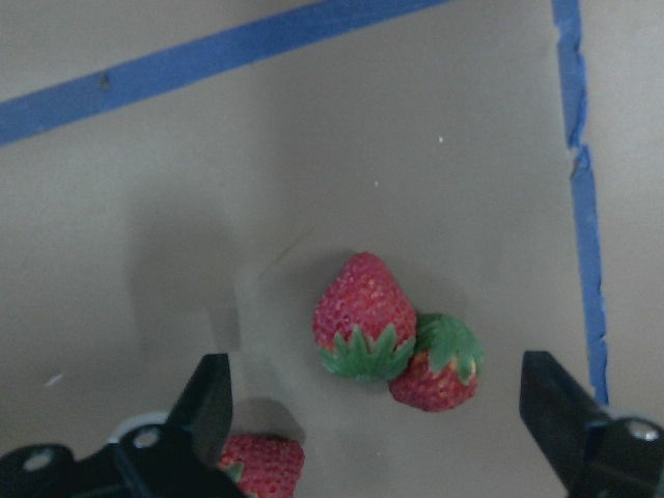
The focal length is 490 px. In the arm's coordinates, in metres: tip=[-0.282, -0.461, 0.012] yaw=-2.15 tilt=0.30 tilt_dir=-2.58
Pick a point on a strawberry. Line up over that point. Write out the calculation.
Strawberry: pixel (365, 319)
Spot straight below the gripper: (375, 365)
Offset right in the image ≈ -0.006 m
Offset up in the image ≈ 0.022 m
Image right, in the arm's axes = (cos(yaw), sin(yaw)) = (cos(-2.15), sin(-2.15)) = (-0.547, -0.837)
Image up, in the arm's axes = (-sin(yaw), cos(yaw)) = (0.837, -0.547)
Move = offset right · image right + offset up · image up = -0.006 · (-0.547, -0.837) + 0.022 · (0.837, -0.547) = (0.022, -0.007) m
Target = tip + move = (-0.282, -0.461) + (0.022, -0.007) = (-0.260, -0.468) m
Distance to move = √(0.022² + (-0.007)²) = 0.023 m
Lined up before the move (within 0.02 m)? 0.023 ≥ 0.02, so no
